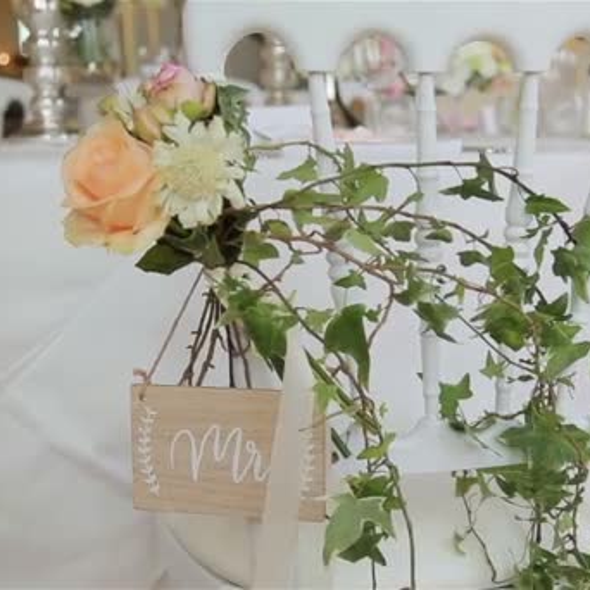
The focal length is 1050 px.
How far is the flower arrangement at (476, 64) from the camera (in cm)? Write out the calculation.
Endpoints: (443, 74), (513, 74)
Actual size ≈ 11.8 cm
Apparent size = 513 - 443 = 70 px
Distance = focal length × actual size / apparent size = 1050 × 11.8 / 70 = 177.0 cm
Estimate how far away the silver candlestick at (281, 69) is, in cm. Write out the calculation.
Endpoints: (272, 35), (272, 105)
Actual size ≈ 13.5 cm
Apparent size = 105 - 35 = 70 px
Distance = focal length × actual size / apparent size = 1050 × 13.5 / 70 = 202.5 cm
